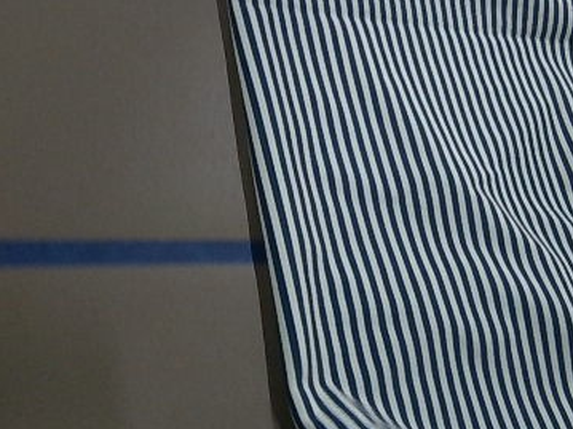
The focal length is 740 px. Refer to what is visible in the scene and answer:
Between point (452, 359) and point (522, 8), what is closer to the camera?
point (452, 359)

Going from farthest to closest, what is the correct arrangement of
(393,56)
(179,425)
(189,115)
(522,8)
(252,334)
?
(522,8)
(393,56)
(189,115)
(252,334)
(179,425)

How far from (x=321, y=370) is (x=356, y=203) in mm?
75

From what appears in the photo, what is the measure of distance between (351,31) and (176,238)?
5.42 inches

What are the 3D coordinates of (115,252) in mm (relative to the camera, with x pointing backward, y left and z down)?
(-289, 64, 14)

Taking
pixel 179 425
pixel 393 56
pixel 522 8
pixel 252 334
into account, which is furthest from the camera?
pixel 522 8

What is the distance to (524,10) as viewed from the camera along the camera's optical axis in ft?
1.299

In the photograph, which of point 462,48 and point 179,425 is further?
point 462,48

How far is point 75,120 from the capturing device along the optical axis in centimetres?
30.6

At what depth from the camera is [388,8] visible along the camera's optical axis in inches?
14.53

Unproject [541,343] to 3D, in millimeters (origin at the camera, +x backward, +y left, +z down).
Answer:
(-324, -113, 58)

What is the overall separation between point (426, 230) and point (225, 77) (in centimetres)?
11.4

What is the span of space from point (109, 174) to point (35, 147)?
0.029 metres

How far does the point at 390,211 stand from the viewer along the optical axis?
12.87 inches

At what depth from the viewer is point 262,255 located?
0.307 meters

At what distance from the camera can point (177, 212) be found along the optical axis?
30.4 centimetres

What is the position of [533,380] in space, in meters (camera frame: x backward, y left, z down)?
(-0.317, -0.107, 0.072)

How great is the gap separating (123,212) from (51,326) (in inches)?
1.99

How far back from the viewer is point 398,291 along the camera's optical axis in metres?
0.313

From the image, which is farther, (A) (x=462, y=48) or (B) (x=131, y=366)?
(A) (x=462, y=48)

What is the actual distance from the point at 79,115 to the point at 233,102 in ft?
0.216

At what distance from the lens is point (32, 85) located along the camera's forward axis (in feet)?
1.004

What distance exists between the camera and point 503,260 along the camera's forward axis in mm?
335
